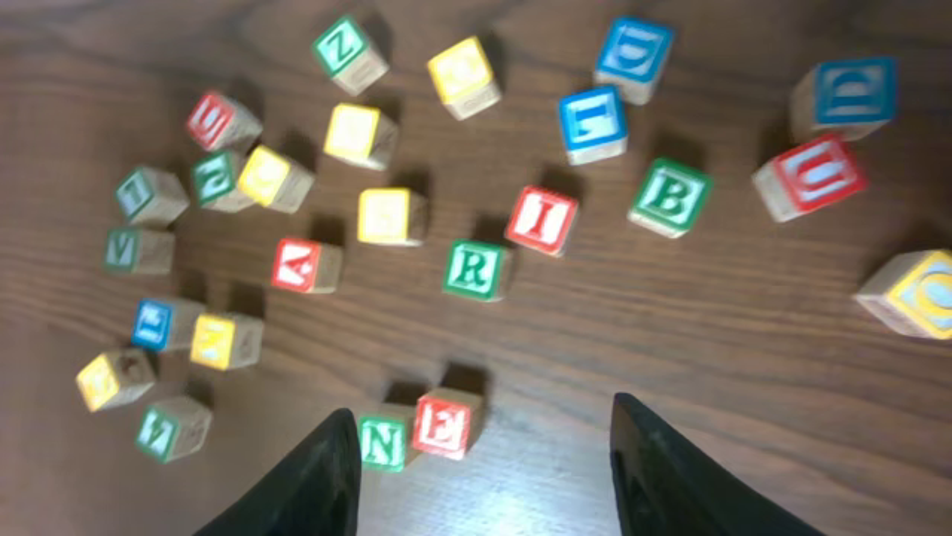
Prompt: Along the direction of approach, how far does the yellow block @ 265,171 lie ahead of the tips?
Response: 23.4 cm

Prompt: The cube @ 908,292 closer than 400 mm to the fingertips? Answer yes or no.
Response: Yes

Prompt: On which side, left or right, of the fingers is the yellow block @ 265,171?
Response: Left

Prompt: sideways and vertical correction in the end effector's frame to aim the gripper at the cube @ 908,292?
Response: Right 19.4 cm / down 2.8 cm

